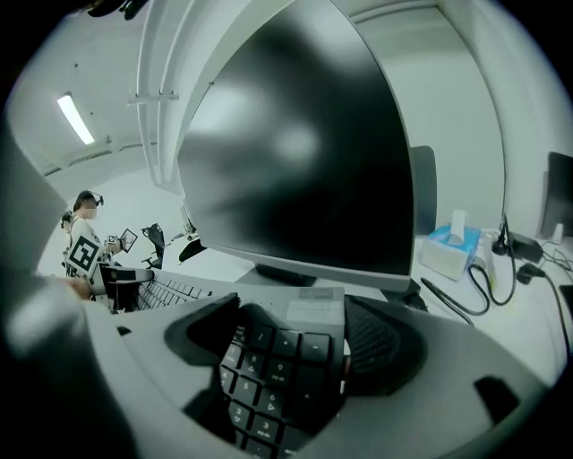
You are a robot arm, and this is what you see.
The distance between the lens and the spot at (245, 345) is 66mm.
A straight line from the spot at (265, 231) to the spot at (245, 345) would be 129mm long.
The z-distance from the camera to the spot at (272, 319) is 79mm.
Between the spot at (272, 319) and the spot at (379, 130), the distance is 144mm.
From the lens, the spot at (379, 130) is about 68mm away.
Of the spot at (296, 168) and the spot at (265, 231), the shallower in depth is the spot at (296, 168).
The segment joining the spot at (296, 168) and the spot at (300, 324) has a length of 122mm.
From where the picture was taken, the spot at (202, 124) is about 191mm away.
